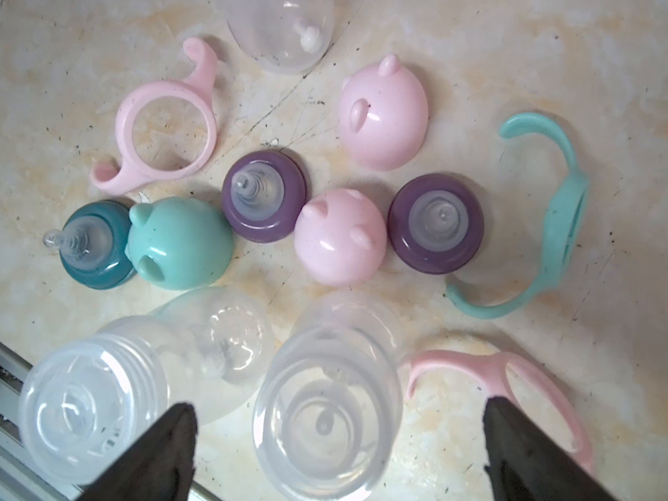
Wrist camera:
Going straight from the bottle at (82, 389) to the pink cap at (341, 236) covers 14.4 cm.
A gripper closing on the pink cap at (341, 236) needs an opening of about 6.2 cm.
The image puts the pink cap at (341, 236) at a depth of 22.1 cm.
